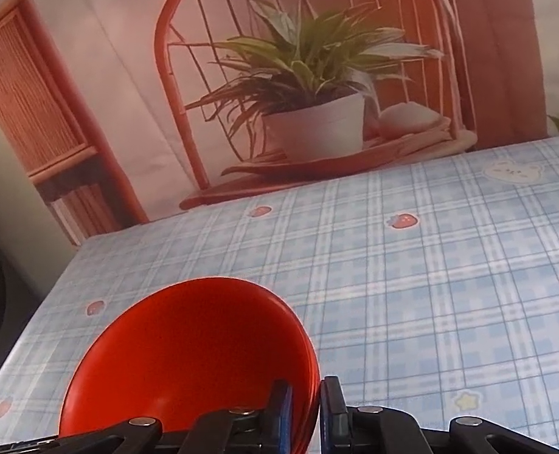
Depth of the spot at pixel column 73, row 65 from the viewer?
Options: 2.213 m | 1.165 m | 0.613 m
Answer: 0.613 m
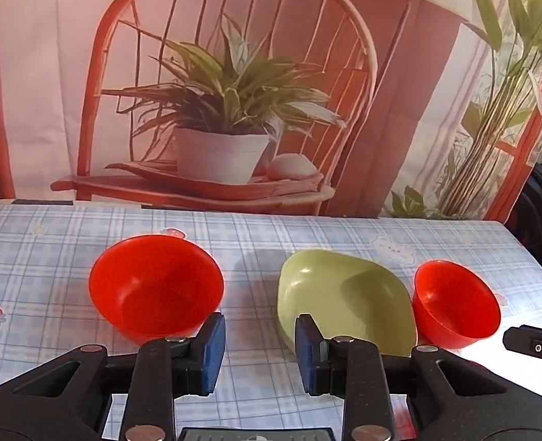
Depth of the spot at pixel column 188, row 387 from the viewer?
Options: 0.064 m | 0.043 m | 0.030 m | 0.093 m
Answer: 0.093 m
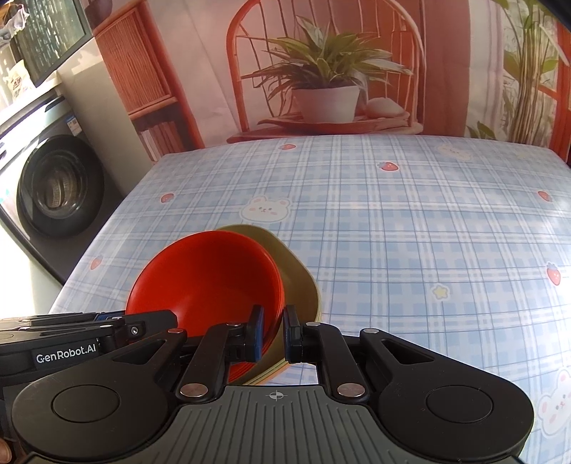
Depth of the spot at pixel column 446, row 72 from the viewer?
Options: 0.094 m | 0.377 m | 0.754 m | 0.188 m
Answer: 0.377 m
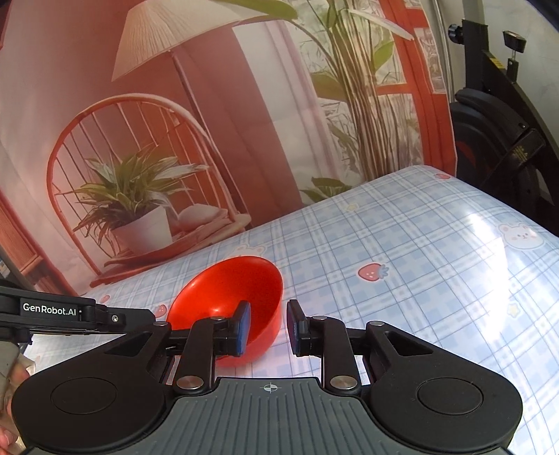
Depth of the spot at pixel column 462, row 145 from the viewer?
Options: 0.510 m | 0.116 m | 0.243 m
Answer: 0.510 m
